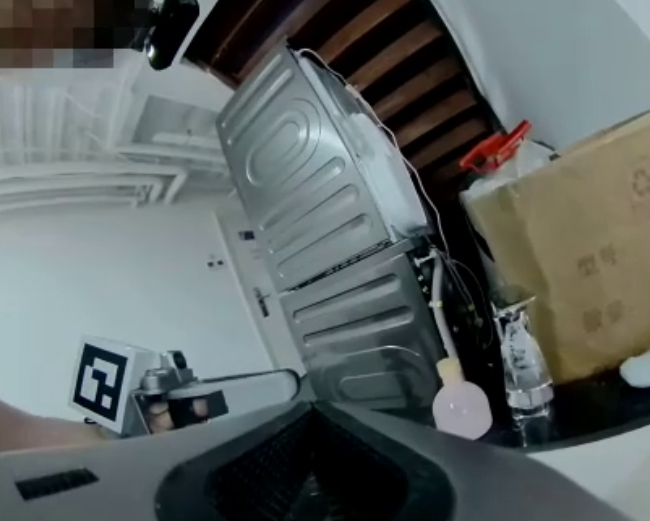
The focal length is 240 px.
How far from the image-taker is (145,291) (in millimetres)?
1689

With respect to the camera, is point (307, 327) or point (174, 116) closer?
point (307, 327)

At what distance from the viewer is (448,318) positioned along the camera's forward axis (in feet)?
1.947

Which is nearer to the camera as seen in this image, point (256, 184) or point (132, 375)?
point (132, 375)

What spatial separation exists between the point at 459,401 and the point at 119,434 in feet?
1.200

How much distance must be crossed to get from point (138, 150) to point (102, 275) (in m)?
0.997

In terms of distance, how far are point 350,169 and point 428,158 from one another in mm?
1581

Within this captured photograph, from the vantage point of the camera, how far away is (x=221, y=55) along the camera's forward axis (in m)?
1.206

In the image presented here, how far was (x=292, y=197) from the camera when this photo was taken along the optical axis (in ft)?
2.541

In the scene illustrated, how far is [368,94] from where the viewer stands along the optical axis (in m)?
1.536

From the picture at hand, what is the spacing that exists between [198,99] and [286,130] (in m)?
1.179

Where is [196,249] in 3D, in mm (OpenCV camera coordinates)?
(-1227, -119, 2178)

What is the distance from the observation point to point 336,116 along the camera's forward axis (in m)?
0.688

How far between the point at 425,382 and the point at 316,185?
652 mm

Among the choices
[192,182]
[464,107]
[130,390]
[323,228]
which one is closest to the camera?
[130,390]

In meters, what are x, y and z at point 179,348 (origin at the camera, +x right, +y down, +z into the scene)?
(-1.174, 0.696, 1.709)

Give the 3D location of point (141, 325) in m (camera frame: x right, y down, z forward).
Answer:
(-1.412, 0.486, 1.570)

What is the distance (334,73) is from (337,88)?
134mm

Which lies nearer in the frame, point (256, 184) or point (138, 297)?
point (256, 184)

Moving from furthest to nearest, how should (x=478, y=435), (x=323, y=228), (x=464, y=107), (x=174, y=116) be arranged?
1. (x=174, y=116)
2. (x=464, y=107)
3. (x=323, y=228)
4. (x=478, y=435)

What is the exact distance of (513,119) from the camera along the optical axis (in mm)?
1412

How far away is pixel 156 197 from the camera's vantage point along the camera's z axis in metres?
1.938

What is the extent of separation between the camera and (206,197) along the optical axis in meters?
2.478
